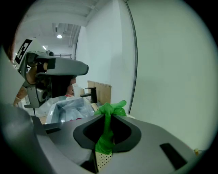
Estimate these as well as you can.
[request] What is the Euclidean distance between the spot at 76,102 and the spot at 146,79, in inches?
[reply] Approx. 32 inches.
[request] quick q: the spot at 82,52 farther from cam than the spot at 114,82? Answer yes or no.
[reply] Yes.
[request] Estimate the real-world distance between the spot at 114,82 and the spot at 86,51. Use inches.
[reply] Approx. 39 inches.
